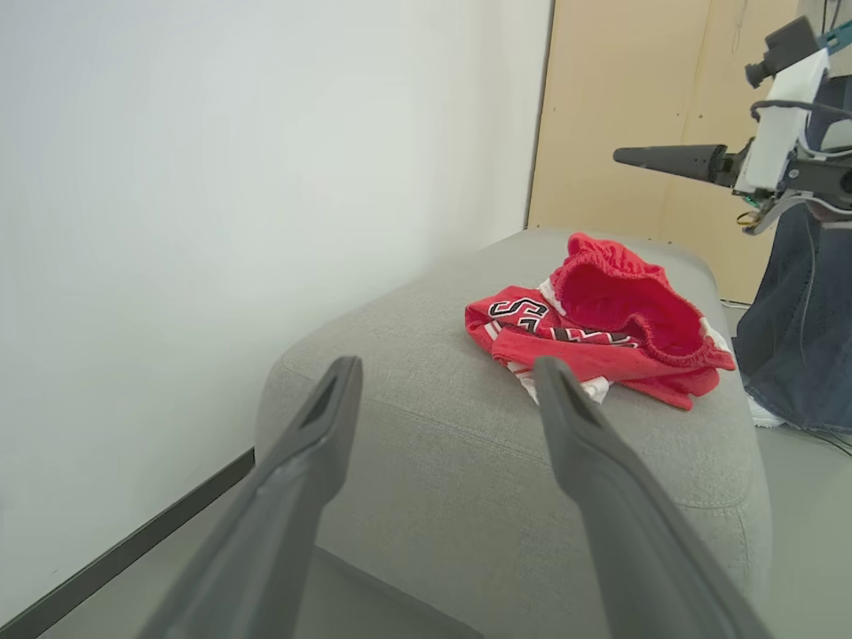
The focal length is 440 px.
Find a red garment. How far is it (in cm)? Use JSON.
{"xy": [610, 320], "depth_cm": 43.7}
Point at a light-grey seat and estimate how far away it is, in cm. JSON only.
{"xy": [452, 517], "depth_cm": 40.7}
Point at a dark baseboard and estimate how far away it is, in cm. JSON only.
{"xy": [89, 579], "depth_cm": 54.8}
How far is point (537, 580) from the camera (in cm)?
38.1
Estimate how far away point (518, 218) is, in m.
1.946
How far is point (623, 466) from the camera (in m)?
0.077
